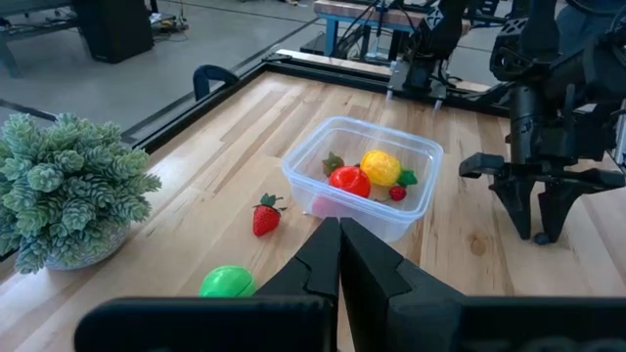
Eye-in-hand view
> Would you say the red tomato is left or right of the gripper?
right
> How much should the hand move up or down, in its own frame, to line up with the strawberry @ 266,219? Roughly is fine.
down by 113 mm
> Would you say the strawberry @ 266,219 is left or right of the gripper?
left
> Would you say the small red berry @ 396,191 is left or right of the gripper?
right
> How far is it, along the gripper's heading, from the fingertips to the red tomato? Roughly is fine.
271 mm
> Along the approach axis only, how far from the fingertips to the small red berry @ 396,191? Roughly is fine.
297 mm
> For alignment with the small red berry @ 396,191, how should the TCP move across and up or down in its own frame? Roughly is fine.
right by 97 mm, then down by 104 mm
